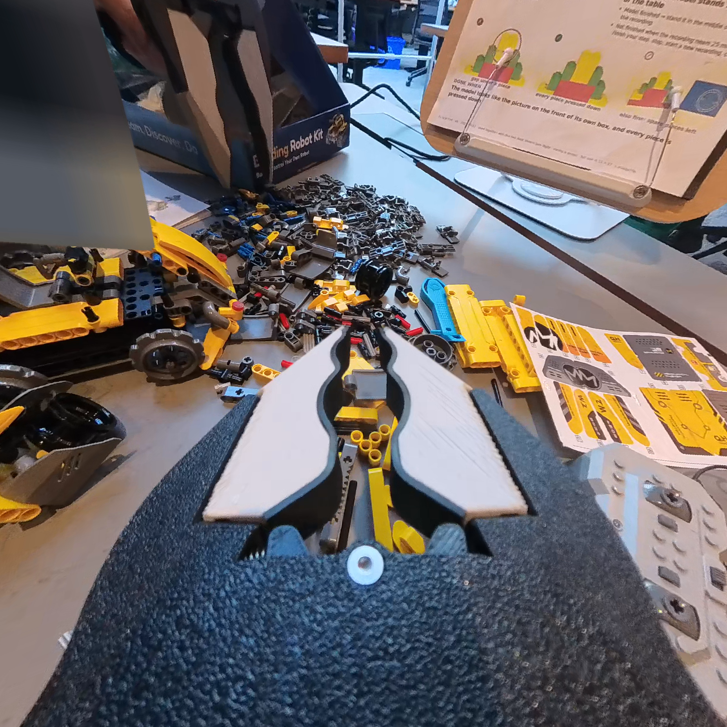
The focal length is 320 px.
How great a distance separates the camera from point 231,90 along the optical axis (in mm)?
270

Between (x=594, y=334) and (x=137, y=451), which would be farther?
(x=594, y=334)

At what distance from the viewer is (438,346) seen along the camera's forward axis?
24.6 centimetres

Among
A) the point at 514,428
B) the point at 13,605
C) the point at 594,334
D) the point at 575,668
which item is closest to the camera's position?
the point at 575,668

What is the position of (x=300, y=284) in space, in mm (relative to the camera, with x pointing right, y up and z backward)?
(-55, 69, -277)

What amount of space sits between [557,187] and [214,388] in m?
0.410

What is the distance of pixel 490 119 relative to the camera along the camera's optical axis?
360mm

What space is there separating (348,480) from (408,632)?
0.448 ft

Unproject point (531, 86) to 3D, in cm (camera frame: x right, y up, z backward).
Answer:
(18.2, 30.1, -34.0)

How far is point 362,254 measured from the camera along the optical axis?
0.326 meters

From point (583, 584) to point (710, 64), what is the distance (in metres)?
0.476

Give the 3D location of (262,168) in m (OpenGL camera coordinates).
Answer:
(-0.092, 0.178, -0.290)

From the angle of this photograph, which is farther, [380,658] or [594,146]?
[594,146]

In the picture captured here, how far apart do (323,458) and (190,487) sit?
0.094 feet

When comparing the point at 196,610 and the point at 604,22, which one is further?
the point at 604,22

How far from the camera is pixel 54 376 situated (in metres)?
0.207

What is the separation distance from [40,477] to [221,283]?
146 mm

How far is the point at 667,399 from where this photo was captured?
239 millimetres

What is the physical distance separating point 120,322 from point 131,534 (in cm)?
18.0

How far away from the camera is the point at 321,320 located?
25.7 cm

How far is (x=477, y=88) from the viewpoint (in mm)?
362

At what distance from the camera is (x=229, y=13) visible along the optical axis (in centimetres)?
23.2

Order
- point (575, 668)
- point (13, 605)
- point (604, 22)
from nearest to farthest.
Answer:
point (575, 668) < point (13, 605) < point (604, 22)
